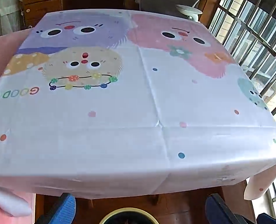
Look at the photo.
The estimated distance from the cloth-covered counter at 127,112 to the spot at 225,123 is 232 millimeters.
The z-distance from the camera to the cloth-covered counter at 127,112 is 360 millimeters.
In this image, the depth of the spot at 131,30 is roughly 588 millimeters.
The distance of the spot at 144,92 from the spot at 56,84 is about 202 millimeters.
Between the spot at 225,123 and the spot at 83,162, the one that lies farther from the camera is the spot at 225,123.
The depth gap between the spot at 76,116 and the farther spot at 144,92 is 64 millimeters.
Of the spot at 56,84 and the spot at 116,31, the one in front from the camera's view is the spot at 56,84.
Taking depth into account, the spot at 116,31 and the spot at 83,162 are 457 millimeters apart.
